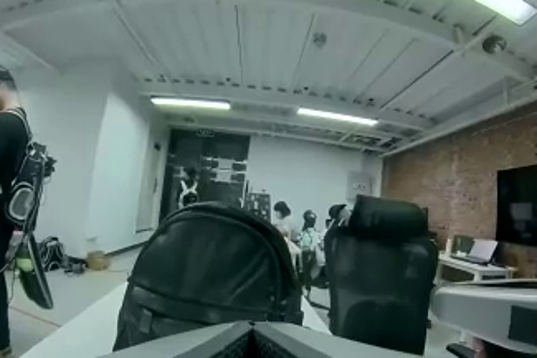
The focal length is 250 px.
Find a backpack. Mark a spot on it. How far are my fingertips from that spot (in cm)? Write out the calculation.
Where the fingertips would meet: pixel (265, 316), depth ≈ 11.0 cm
Backpack: pixel (207, 274), depth ≈ 35.4 cm
Ahead = object depth - fingertip depth = 35.4 - 11.0 = 24.4 cm
Right of the fingertips ≈ -6.7 cm
Down from the fingertips ≈ 5.3 cm
Total distance = √(ahead² + right² + down²) = √(24.4² + (-6.7)² + 5.3²) = 25.9 cm
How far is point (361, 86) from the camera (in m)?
3.14
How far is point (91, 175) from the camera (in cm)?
292.1
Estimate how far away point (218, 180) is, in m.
4.76
